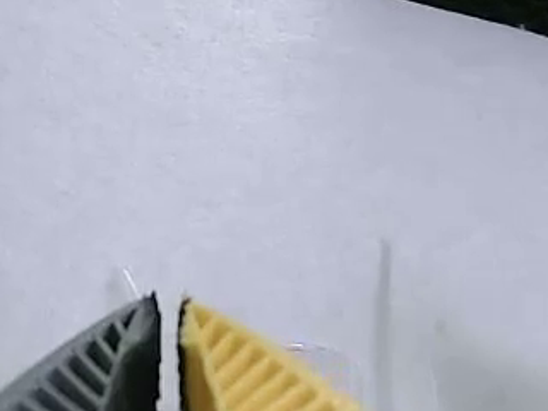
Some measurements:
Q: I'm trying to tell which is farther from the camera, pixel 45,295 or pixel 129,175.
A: Pixel 129,175
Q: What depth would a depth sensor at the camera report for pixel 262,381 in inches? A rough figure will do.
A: 5 inches
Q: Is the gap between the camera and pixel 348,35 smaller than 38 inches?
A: Yes
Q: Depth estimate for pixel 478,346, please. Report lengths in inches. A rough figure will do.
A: 12 inches
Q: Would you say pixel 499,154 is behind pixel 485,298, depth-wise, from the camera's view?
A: Yes
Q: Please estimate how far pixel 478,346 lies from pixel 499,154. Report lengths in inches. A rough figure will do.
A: 4 inches
